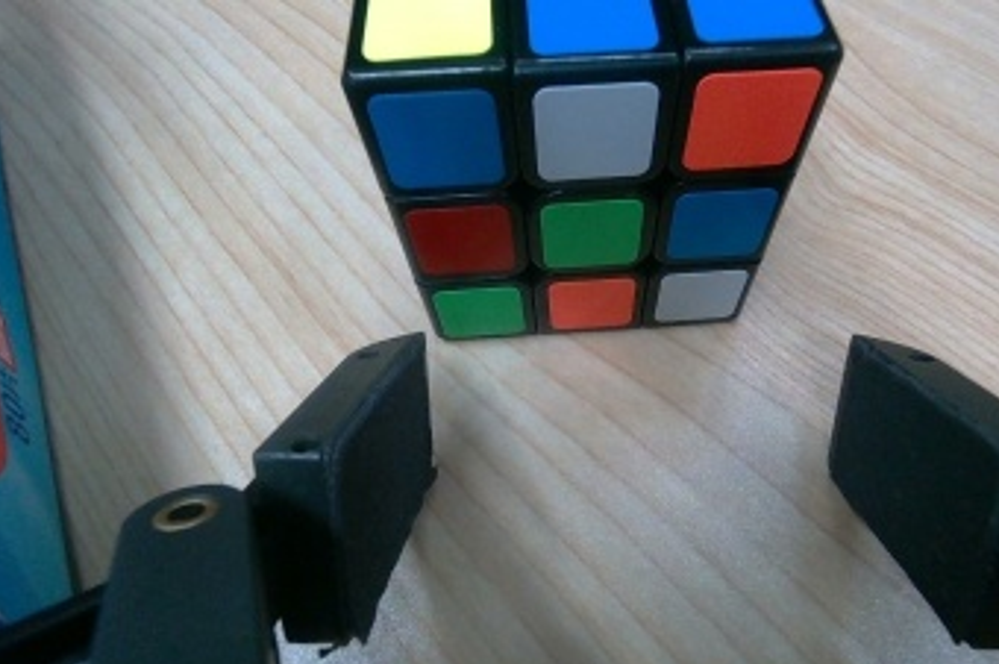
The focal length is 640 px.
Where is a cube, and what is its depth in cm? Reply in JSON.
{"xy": [594, 163], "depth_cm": 8.0}
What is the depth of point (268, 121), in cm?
14.7
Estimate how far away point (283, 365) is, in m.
0.12
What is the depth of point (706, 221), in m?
0.09
